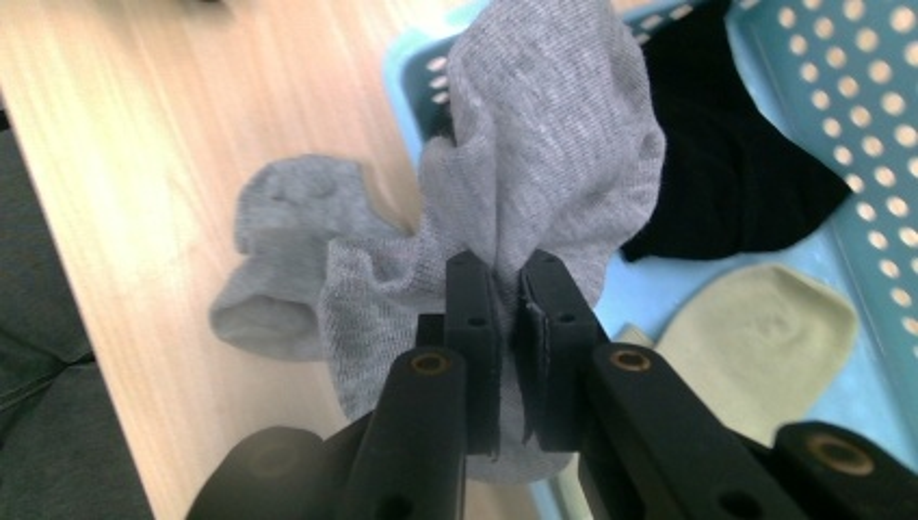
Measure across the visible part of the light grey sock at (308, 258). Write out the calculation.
Real size ≈ 10.9 cm
Edges: (282, 359), (334, 160)
Size in pixels = √((334 − 282)² + (359 − 160)²) = 206 px
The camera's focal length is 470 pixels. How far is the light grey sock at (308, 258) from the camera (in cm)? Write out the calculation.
Depth = focal length × real size ÷ size in pixels = 470 × 10.9 ÷ 206 = 24.9 cm
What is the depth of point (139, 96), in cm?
26.0
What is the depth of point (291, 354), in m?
0.248
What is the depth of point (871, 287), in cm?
24.0
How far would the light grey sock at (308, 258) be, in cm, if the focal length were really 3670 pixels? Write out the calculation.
Depth = focal length × real size ÷ size in pixels = 3670 × 10.9 ÷ 206 = 194.2 cm
